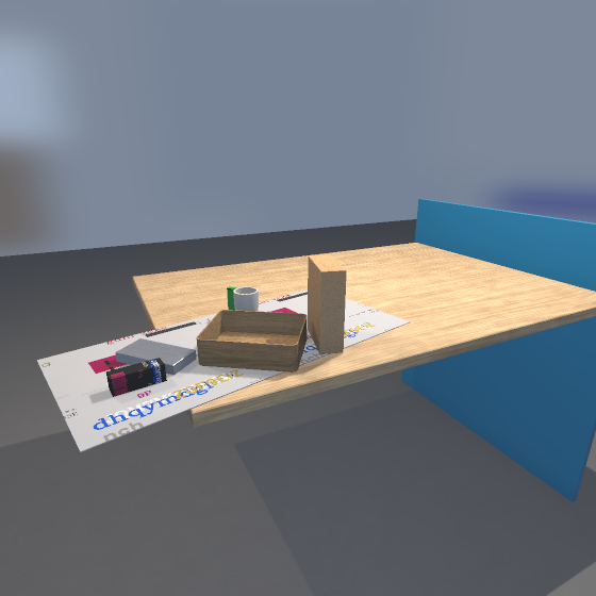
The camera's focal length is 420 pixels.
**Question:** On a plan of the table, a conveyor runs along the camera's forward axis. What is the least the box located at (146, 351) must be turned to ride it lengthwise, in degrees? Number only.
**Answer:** 67

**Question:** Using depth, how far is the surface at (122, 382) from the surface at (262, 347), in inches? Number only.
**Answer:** 9

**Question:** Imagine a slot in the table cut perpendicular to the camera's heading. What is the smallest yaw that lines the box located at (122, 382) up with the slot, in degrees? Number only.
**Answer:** 35

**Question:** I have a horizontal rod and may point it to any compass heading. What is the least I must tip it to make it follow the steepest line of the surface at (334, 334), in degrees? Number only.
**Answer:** 90

